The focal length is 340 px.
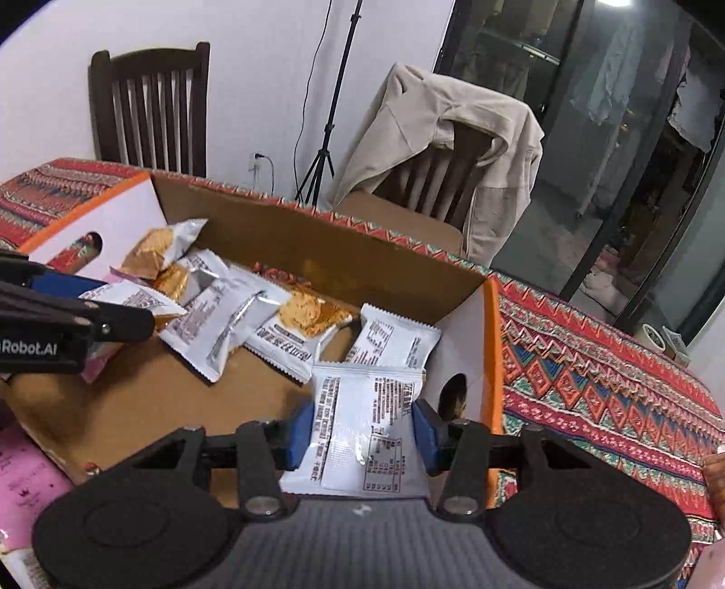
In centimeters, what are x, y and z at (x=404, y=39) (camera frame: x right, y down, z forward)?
(17.8, -126.1, 106.1)

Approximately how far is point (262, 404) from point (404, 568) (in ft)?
0.55

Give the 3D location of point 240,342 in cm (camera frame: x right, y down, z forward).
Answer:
(-8.0, 1.0, 20.9)

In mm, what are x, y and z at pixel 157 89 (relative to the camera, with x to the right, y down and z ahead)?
(-522, -600, 568)

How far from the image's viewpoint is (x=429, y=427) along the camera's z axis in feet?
0.35

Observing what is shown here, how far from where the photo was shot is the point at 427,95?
75.8 cm

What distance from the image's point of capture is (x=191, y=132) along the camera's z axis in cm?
77.0

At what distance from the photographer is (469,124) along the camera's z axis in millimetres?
772

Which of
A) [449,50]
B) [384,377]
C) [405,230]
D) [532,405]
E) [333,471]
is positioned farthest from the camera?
[449,50]

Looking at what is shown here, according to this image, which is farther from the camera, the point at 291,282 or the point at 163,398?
the point at 291,282

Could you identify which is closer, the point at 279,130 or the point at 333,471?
the point at 333,471

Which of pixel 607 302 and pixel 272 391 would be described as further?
pixel 607 302

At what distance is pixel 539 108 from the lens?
3.894 feet

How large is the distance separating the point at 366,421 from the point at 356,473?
0.075 feet

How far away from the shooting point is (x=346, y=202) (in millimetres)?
908

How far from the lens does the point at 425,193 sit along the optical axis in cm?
96.0

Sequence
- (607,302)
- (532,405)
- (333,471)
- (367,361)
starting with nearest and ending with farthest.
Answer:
1. (333,471)
2. (367,361)
3. (532,405)
4. (607,302)

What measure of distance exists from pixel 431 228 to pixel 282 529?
96.0 cm

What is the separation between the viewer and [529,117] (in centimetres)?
70.6

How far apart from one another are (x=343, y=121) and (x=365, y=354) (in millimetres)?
1469

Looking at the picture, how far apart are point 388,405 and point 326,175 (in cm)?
161.4

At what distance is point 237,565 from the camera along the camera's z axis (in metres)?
0.04

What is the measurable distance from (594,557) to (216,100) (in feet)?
3.98
